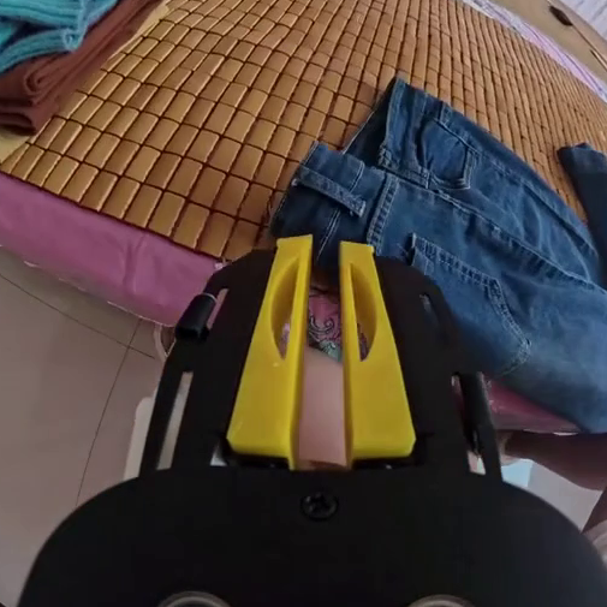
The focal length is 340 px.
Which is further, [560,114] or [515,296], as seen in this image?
[560,114]

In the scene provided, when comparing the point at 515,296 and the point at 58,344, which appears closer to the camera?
the point at 515,296

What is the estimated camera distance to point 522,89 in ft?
1.746

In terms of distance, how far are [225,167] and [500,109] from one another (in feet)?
1.697

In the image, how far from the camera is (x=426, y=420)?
68 millimetres

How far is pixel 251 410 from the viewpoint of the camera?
0.237 feet

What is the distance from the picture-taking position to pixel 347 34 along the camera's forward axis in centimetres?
42.8

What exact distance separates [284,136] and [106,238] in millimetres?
220

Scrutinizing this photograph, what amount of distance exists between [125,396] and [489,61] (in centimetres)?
113.8

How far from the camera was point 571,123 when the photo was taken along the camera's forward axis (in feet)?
1.821

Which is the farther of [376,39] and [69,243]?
[376,39]

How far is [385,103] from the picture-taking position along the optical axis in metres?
0.381

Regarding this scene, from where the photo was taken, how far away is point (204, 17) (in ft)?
1.224

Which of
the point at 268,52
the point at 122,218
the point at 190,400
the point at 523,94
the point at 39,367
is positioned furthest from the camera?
the point at 39,367

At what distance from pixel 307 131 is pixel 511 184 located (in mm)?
304

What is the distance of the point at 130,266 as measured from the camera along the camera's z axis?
0.304 metres

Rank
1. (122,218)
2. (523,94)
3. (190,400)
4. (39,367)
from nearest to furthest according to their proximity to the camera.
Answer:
1. (190,400)
2. (122,218)
3. (523,94)
4. (39,367)

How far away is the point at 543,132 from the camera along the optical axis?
1.661 feet

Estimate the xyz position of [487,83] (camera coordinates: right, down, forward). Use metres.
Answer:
(0.358, -0.415, 0.496)

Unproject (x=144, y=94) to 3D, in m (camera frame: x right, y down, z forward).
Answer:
(-0.194, -0.235, 0.322)

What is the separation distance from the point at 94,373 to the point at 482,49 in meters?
1.188

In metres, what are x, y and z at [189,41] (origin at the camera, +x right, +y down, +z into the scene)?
(-0.166, -0.346, 0.354)

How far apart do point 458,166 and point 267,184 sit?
25.3cm
